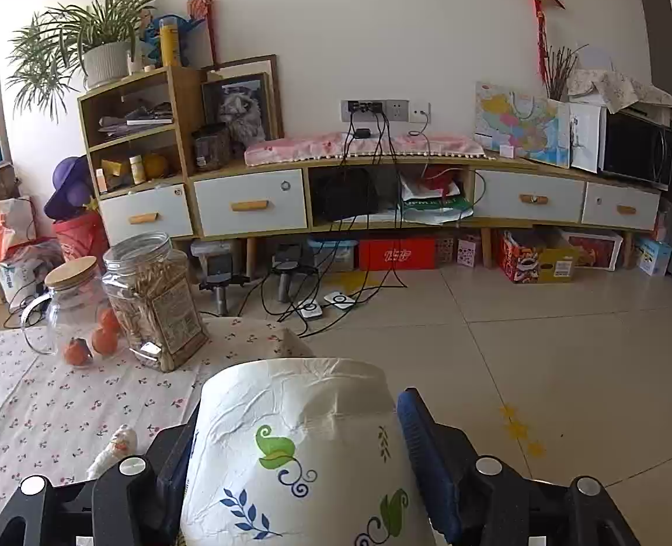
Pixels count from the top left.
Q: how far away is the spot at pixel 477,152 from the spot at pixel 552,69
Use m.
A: About 0.595 m.
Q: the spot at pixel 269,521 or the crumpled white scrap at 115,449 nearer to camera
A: The spot at pixel 269,521 is closer to the camera.
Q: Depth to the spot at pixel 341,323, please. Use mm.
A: Looks like 1016 mm.
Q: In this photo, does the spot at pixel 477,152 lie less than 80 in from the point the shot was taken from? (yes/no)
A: yes
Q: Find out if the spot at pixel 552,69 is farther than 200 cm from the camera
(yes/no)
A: no
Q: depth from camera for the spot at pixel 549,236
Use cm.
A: Depth: 124.7 cm.
